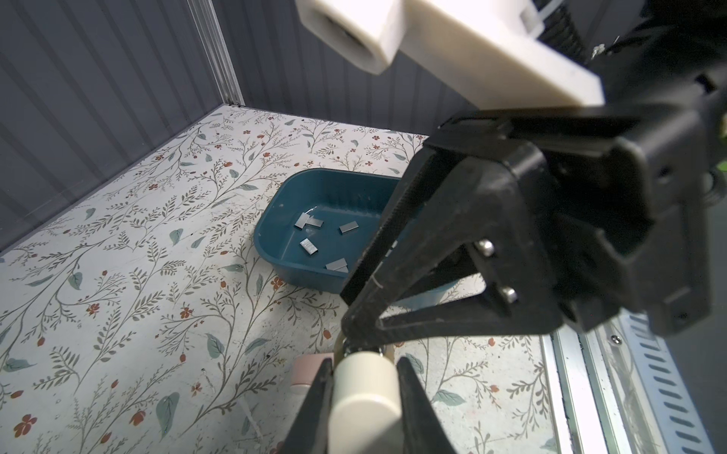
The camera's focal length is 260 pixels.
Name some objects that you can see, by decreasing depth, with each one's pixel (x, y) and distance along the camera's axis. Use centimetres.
1. teal plastic bin: [350, 205]; 40.4 cm
2. pink block: [305, 367]; 23.5 cm

